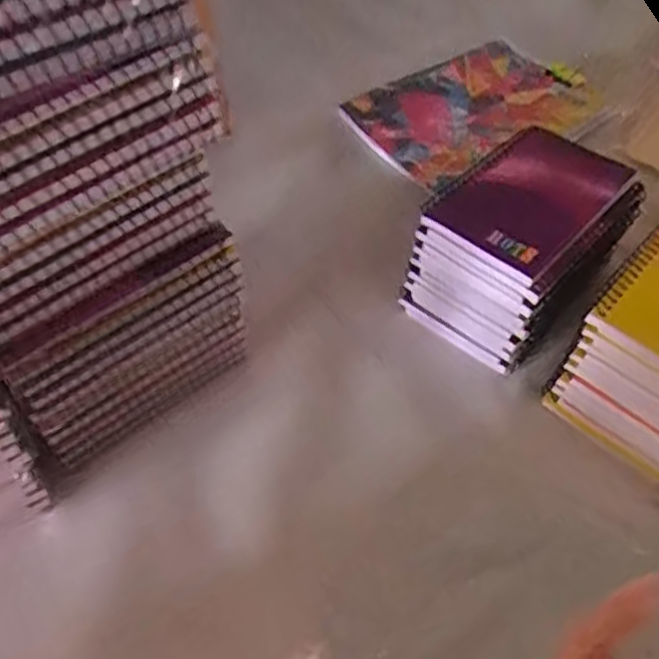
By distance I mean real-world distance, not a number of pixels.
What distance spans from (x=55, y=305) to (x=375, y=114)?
13.55 inches

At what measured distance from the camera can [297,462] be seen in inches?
15.58

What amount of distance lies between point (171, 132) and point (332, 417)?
0.649 ft

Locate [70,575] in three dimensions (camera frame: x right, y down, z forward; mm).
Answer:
(-135, 128, 361)

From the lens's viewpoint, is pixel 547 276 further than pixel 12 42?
Yes

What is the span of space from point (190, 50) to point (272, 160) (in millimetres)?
267

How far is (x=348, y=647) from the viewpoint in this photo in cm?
34.5

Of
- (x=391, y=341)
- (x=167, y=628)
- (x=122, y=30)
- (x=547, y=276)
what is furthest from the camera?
(x=391, y=341)

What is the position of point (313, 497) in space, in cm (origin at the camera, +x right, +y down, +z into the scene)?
(-0.9, 9.3, 38.6)

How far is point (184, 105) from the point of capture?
29.3 cm

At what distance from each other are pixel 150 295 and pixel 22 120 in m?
0.122

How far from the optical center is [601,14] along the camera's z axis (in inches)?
25.90

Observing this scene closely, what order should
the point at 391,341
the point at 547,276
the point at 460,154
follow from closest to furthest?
the point at 547,276 → the point at 391,341 → the point at 460,154

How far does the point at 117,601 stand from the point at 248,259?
240 mm

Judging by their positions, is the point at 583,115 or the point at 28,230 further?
the point at 583,115

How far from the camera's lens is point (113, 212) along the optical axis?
0.312 meters

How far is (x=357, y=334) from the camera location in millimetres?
464

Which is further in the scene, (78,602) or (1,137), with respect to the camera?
(78,602)

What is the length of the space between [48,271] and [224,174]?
263 mm

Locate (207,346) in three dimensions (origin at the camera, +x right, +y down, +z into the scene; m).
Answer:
(-0.073, 0.010, 0.416)

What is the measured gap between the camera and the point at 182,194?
0.337 meters

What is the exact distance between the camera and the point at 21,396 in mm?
331

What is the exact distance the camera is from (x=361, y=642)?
34.7cm
